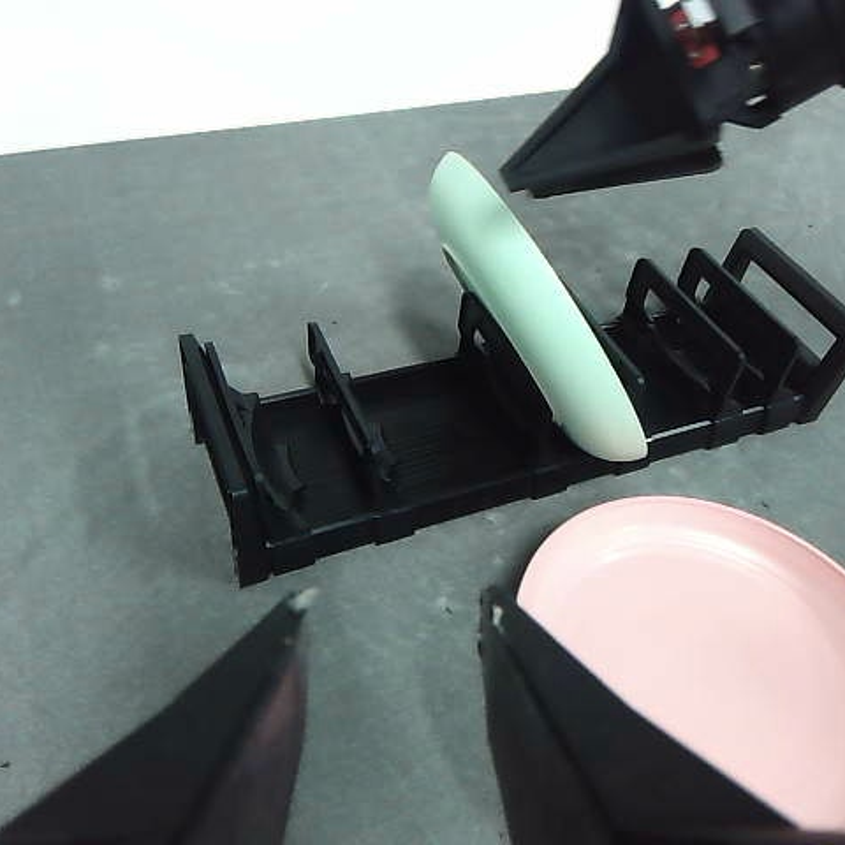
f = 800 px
<question>so is the pink plate at (729, 632) within 80cm of the fingertips in a straight line or what?
A. No
B. Yes</question>
<answer>B</answer>
<question>Against the rack at (338, 465), is the pink plate at (729, 632) down or up in the picture?
A. down
B. up</question>
<answer>A</answer>
<question>Consider the pink plate at (729, 632). Is the rack at (338, 465) to its right or its left in the image?
A. right
B. left</question>
<answer>B</answer>
